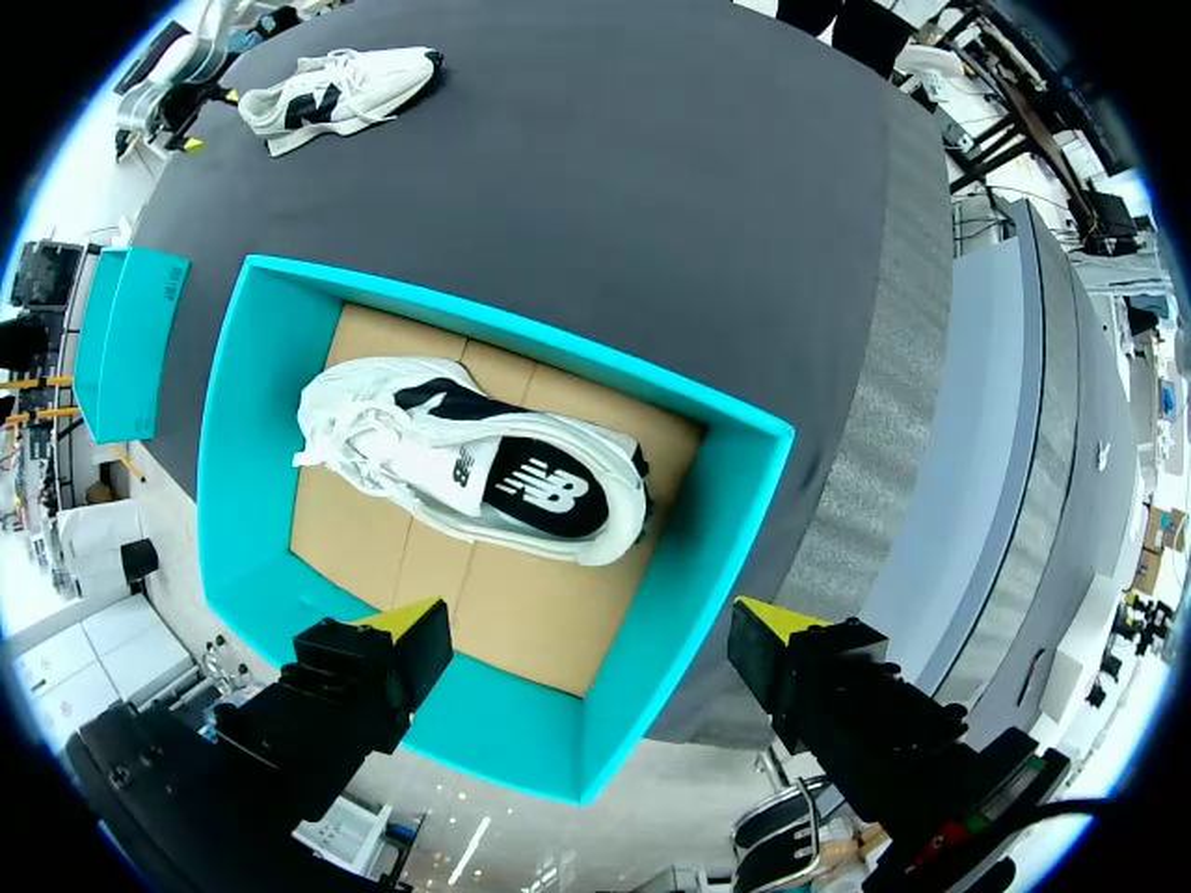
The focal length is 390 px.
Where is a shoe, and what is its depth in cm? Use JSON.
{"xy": [486, 469], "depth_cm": 22.3}
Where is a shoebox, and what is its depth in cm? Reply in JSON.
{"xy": [572, 652], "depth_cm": 33.3}
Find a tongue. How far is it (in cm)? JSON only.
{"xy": [443, 473], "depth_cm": 22.4}
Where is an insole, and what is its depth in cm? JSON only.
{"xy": [540, 484], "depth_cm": 26.7}
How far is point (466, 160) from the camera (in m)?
0.292
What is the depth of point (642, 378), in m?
0.178
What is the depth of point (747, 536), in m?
0.181
